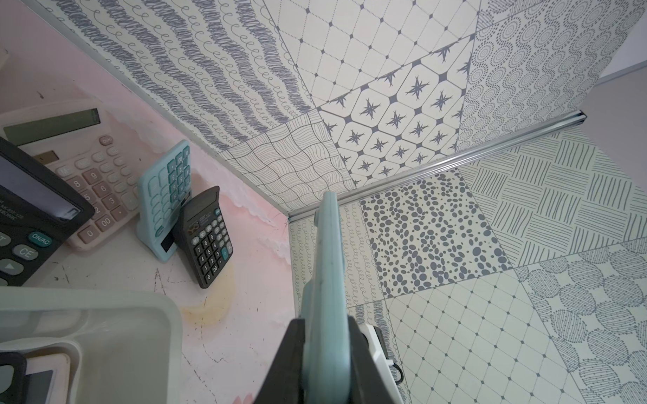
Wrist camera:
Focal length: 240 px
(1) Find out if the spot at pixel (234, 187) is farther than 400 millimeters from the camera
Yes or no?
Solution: yes
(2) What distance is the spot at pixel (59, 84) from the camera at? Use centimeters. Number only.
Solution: 29.9
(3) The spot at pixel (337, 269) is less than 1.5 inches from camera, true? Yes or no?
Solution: no
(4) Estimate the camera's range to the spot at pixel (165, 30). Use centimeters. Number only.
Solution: 36.5
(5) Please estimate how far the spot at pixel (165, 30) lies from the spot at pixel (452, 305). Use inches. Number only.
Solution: 32.7
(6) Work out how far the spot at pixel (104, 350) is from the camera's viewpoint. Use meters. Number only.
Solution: 0.218
